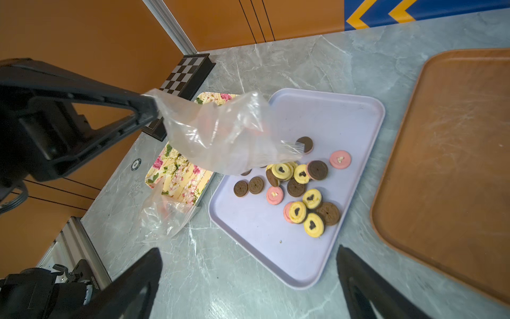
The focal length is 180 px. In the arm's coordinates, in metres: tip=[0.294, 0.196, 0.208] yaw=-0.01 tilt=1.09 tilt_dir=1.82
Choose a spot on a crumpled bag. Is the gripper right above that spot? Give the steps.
Crumpled bag: pixel (165, 218)
Where the gripper would land: (312, 271)
Error right in the image ≈ -0.246 m
Error up in the image ≈ 0.079 m
Image right, in the arm's axes = (cos(yaw), sin(yaw)) = (cos(-0.01), sin(-0.01)) = (1.000, -0.010)
Image up, in the arm's axes = (-sin(yaw), cos(yaw)) = (0.010, 1.000)
Move = error right · image right + error up · image up = -0.246 · (1.000, -0.010) + 0.079 · (0.010, 1.000) = (-0.245, 0.081) m
Target = tip + move = (0.294, 0.196) + (-0.245, 0.081) = (0.049, 0.277) m
Distance to move = √((-0.245)² + 0.081²) = 0.258 m
Lined up (within 0.02 m)? 0.258 ≥ 0.02, so no
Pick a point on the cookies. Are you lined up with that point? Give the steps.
Cookies: pixel (297, 190)
Where the gripper would land: (312, 271)
Error right in the image ≈ -0.004 m
Error up in the image ≈ 0.107 m
Image right, in the arm's axes = (cos(yaw), sin(yaw)) = (cos(-0.01), sin(-0.01)) = (1.000, -0.010)
Image up, in the arm's axes = (-sin(yaw), cos(yaw)) = (0.010, 1.000)
Move = error right · image right + error up · image up = -0.004 · (1.000, -0.010) + 0.107 · (0.010, 1.000) = (-0.003, 0.107) m
Target = tip + move = (0.294, 0.196) + (-0.003, 0.107) = (0.291, 0.303) m
Distance to move = √((-0.003)² + 0.107²) = 0.107 m
Lined up (within 0.02 m)? 0.107 ≥ 0.02, so no
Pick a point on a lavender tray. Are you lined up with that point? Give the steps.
Lavender tray: pixel (276, 256)
Where the gripper would land: (312, 271)
Error right in the image ≈ -0.051 m
Error up in the image ≈ 0.018 m
Image right, in the arm's axes = (cos(yaw), sin(yaw)) = (cos(-0.01), sin(-0.01)) = (1.000, -0.010)
Image up, in the arm's axes = (-sin(yaw), cos(yaw)) = (0.010, 1.000)
Move = error right · image right + error up · image up = -0.051 · (1.000, -0.010) + 0.018 · (0.010, 1.000) = (-0.051, 0.019) m
Target = tip + move = (0.294, 0.196) + (-0.051, 0.019) = (0.243, 0.215) m
Distance to move = √((-0.051)² + 0.019²) = 0.054 m
Lined up (within 0.02 m)? 0.054 ≥ 0.02, so no
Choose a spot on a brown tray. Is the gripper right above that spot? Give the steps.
Brown tray: pixel (455, 165)
Where the gripper would land: (312, 271)
Error right in the image ≈ 0.195 m
Error up in the image ≈ 0.107 m
Image right, in the arm's axes = (cos(yaw), sin(yaw)) = (cos(-0.01), sin(-0.01)) = (1.000, -0.010)
Image up, in the arm's axes = (-sin(yaw), cos(yaw)) = (0.010, 1.000)
Move = error right · image right + error up · image up = 0.195 · (1.000, -0.010) + 0.107 · (0.010, 1.000) = (0.196, 0.105) m
Target = tip + move = (0.294, 0.196) + (0.196, 0.105) = (0.490, 0.301) m
Distance to move = √(0.196² + 0.105²) = 0.222 m
Lined up (within 0.02 m)? 0.222 ≥ 0.02, so no
